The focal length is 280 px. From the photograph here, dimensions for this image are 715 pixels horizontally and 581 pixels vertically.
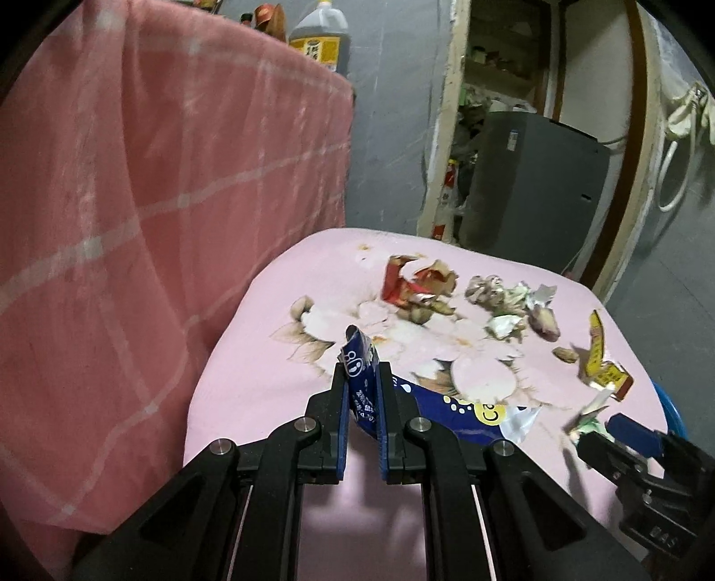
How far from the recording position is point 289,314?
0.694 feet

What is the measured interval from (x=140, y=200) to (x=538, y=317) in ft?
1.106

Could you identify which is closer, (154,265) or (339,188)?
(154,265)

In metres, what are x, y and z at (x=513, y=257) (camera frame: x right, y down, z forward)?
(0.692, -0.195, 1.079)

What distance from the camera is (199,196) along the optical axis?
161mm

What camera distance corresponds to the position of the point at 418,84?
49.3cm

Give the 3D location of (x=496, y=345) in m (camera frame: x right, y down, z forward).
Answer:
(0.115, 0.037, 0.207)

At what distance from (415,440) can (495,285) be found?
224mm

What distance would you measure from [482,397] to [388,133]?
63.2 centimetres

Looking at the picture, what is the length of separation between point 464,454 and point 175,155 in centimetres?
20.3

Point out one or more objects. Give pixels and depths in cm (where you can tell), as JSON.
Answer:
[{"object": "pink checked cloth", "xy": [133, 201], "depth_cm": 10.0}, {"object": "oil jug", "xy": [320, 38]}, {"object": "blue wrapper", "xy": [357, 371], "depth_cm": 10.4}]

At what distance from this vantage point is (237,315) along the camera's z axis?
222mm

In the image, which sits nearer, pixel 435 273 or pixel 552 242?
pixel 435 273

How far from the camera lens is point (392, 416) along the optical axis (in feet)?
0.277

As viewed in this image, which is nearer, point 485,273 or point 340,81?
point 485,273

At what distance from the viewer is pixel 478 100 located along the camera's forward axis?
51.18 inches

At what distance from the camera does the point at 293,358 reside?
0.583ft

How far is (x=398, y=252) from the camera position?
318 mm
